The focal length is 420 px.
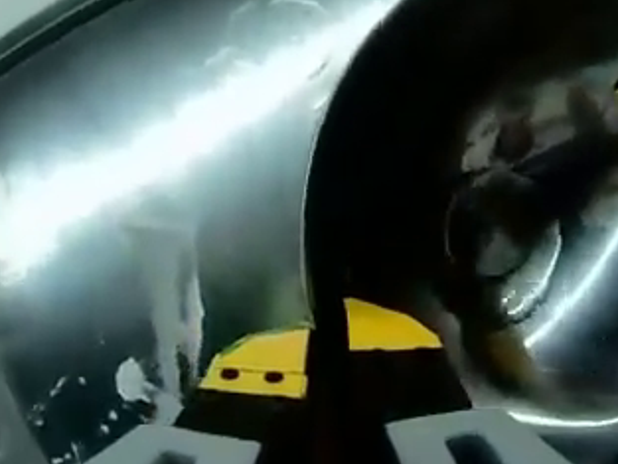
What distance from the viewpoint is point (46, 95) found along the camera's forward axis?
217mm

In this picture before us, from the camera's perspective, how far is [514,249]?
0.176 m

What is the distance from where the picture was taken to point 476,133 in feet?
0.526

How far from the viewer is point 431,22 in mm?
121

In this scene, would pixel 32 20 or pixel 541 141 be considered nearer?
pixel 541 141

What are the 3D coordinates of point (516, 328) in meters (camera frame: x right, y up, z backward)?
(0.094, -0.049, -0.173)

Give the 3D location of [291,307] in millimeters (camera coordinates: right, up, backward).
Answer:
(-8, -37, -202)

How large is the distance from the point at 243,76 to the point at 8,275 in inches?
7.30

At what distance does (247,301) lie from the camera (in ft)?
0.663

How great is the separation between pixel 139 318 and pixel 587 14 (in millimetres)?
248

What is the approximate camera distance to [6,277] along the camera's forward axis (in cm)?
20.0

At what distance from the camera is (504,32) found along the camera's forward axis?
132mm

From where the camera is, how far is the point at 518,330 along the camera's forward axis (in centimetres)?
17.3

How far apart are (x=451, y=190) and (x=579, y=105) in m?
0.074

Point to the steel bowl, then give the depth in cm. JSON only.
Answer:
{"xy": [524, 194], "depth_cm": 17.5}

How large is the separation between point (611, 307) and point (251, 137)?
0.206 metres

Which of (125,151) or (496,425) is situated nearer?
(496,425)

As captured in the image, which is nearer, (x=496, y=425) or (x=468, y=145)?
(x=496, y=425)
